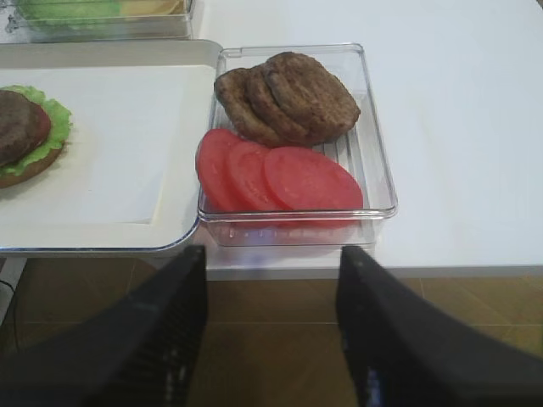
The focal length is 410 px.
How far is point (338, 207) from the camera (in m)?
0.296
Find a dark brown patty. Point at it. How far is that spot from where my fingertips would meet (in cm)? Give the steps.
Where the fingertips would meet: pixel (272, 275), depth ≈ 12.2 cm
Dark brown patty: pixel (314, 97), depth ≈ 34.5 cm
Forward = object depth − fingertip depth = 34.5 − 12.2 = 22.3 cm
Right of the fingertips ≈ 3.4 cm
Down from the fingertips ≈ -10.3 cm
Straight-line distance = √(forward² + right² + down²) = √(22.3² + 3.4² + (-10.3)²) = 24.8 cm
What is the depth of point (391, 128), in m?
0.385
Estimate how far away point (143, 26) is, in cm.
43.9
